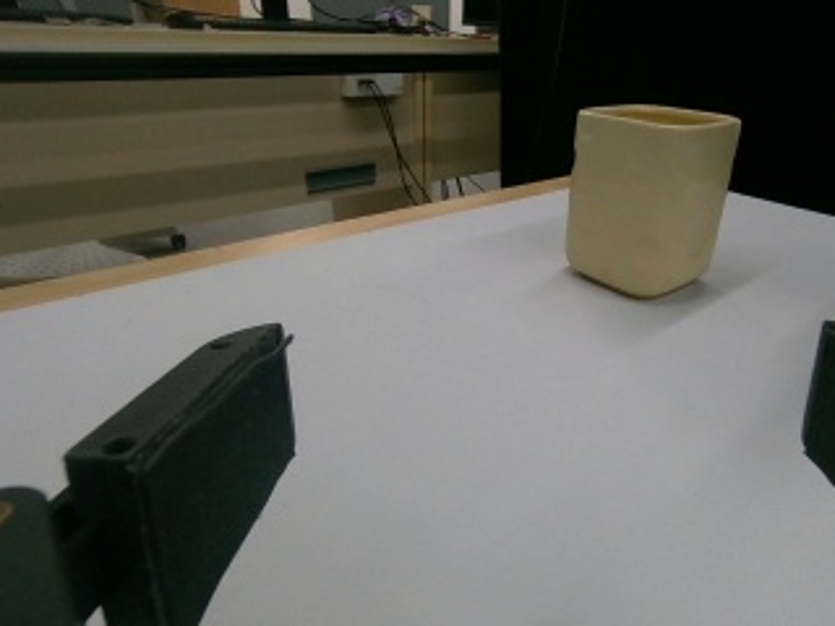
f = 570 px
the cream square cup at x=648, y=196 depth from viewpoint: 326 millimetres.
the cream square cup at x=648, y=196 grip opening: 94 millimetres.
